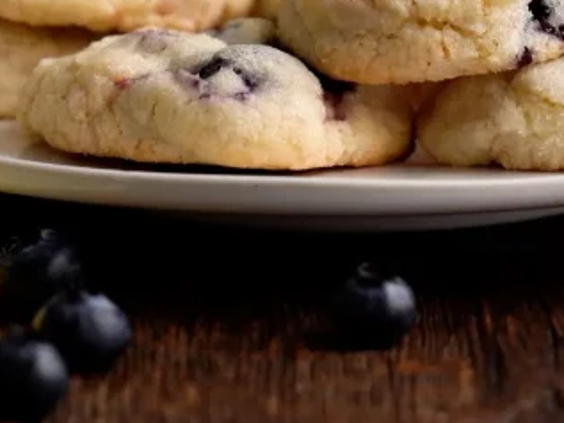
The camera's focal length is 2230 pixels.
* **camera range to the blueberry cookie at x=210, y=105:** 13 in
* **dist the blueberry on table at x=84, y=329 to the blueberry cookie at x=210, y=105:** 2 in
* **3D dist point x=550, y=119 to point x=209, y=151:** 2 in
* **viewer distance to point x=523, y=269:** 13 in
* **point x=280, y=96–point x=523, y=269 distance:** 2 in
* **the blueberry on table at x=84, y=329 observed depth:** 12 in
